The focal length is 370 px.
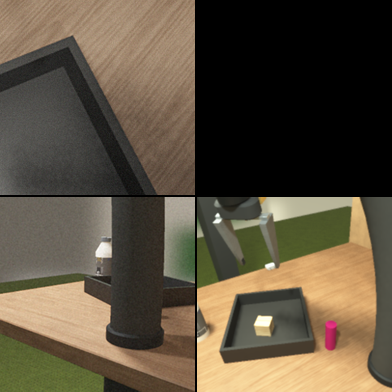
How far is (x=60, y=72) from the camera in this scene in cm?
33.4

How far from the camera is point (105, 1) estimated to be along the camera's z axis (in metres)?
0.369

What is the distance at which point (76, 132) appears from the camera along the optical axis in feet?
1.048

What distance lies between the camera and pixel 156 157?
0.329 meters

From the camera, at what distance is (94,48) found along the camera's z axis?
35.1 cm
